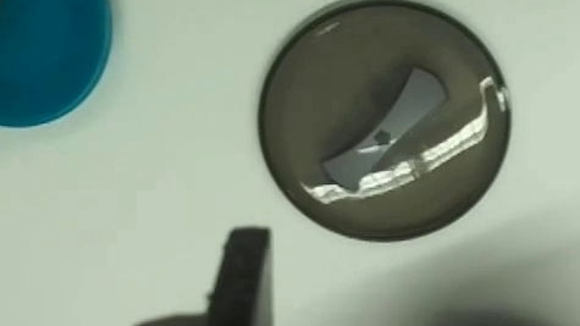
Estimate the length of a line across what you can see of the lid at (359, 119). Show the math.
Real size ≈ 11.3 cm
Opposite edges: (259, 119), (508, 119)
Apparent size = 508 − 259 = 249 px
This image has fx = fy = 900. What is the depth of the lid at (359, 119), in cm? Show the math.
Distance = focal length × real size / apparent size = 900 × 11.3 / 249 = 40.8 cm
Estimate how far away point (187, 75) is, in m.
0.41
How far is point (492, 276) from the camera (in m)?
0.43
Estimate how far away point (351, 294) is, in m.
0.44
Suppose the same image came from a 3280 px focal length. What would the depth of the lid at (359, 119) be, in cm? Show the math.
Distance = focal length × real size / apparent size = 3280 × 11.3 / 249 = 148.9 cm
